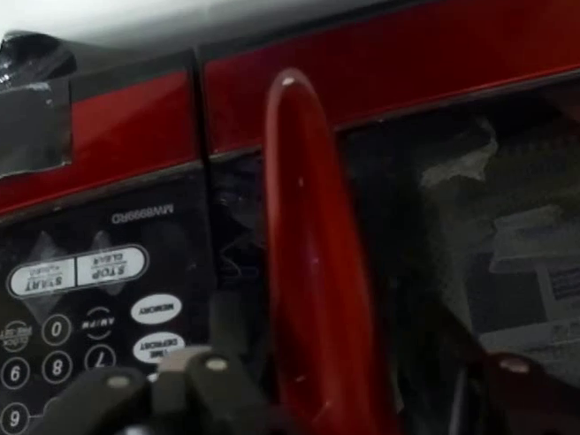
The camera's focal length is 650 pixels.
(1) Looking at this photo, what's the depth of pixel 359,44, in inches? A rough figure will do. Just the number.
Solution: 9
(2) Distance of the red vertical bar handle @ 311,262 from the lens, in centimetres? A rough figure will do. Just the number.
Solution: 17
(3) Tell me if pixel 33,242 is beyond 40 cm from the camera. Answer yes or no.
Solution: No.
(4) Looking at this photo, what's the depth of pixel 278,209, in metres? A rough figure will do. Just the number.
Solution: 0.18
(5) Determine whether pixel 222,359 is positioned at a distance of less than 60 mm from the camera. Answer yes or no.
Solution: No.
